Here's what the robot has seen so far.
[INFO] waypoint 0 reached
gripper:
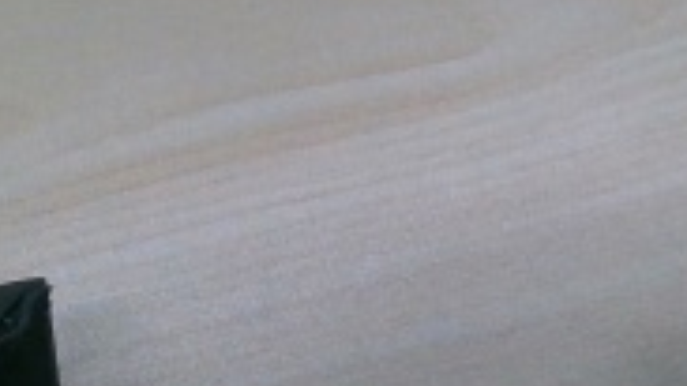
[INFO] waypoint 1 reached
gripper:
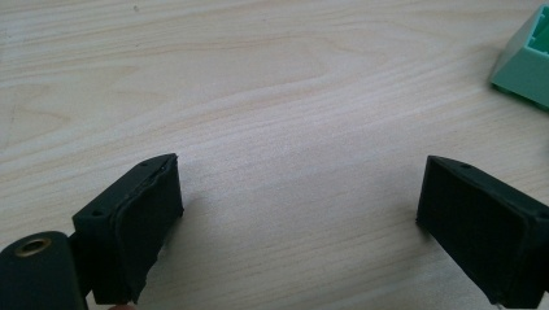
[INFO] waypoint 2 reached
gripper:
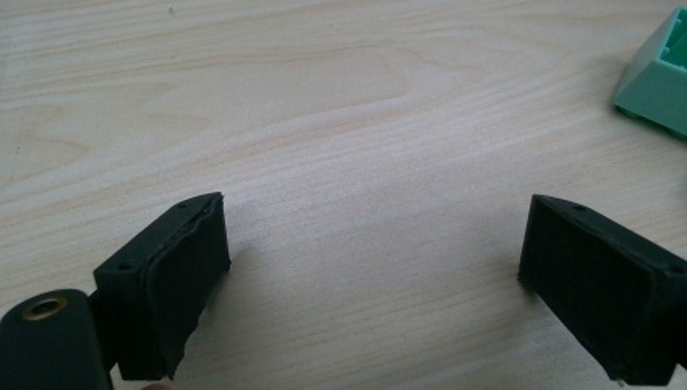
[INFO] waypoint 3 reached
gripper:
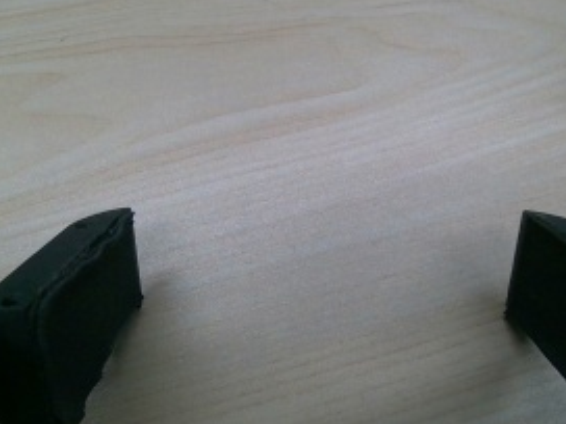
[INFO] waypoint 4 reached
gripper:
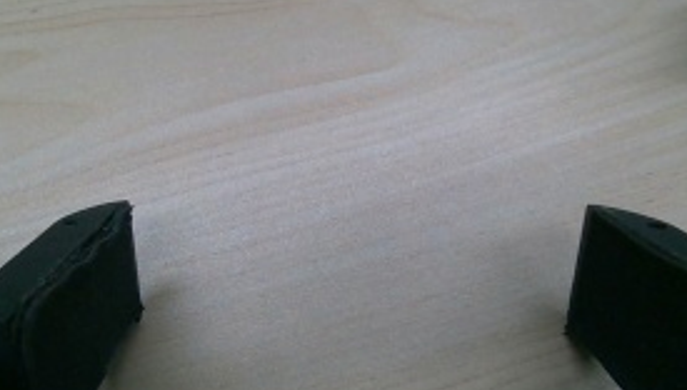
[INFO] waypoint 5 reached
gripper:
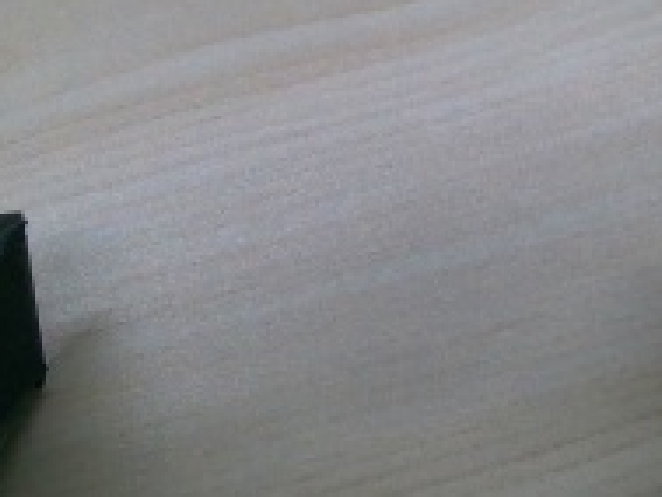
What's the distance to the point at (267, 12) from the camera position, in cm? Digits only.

12.2

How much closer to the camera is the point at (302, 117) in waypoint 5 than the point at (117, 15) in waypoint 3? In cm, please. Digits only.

3.2

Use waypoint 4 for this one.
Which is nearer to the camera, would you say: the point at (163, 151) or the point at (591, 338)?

point at (591, 338)

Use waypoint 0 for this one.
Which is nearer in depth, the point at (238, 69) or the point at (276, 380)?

point at (276, 380)

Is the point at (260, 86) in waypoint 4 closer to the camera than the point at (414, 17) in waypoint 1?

yes

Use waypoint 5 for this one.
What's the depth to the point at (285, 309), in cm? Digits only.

10.1

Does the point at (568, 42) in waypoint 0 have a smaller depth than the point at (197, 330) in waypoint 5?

no

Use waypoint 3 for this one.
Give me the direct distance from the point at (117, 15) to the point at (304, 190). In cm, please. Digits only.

8.8

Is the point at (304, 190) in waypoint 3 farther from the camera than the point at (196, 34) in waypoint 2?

no

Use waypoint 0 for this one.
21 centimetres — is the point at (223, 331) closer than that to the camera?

yes

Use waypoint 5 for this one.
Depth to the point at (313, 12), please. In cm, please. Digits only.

12.2

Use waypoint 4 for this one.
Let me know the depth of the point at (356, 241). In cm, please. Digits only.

10.8

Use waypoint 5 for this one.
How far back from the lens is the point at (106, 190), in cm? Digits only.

10.9

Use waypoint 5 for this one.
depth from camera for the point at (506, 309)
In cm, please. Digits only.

10.1

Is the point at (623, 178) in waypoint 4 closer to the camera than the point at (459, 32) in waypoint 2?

yes

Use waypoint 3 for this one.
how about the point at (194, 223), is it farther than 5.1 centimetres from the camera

yes

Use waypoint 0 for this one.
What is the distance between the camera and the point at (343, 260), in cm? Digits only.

11.2

